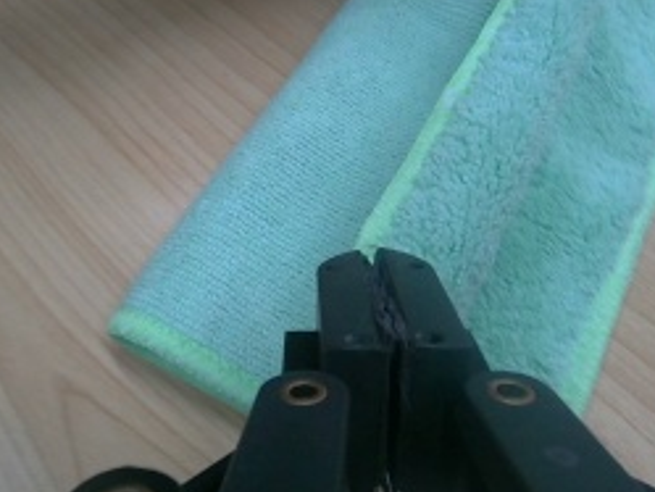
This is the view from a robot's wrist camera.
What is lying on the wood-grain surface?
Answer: A folded cloth
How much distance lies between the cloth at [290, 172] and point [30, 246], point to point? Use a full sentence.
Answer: Taking depth into account, the cloth at [290, 172] and point [30, 246] are 8.3 centimeters apart.
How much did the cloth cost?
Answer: I can't tell the cloth's price from this photo.
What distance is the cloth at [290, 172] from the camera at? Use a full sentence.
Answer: Along the camera's viewing axis, the cloth at [290, 172] is 18.3 centimeters out.
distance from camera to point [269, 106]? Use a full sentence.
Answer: Relative to the camera, point [269, 106] sits at a depth of 20.2 centimeters.
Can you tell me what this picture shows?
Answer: A black gripper is closed in front of a folded blue-green cloth with bright green edging on a light wood-grain surface.
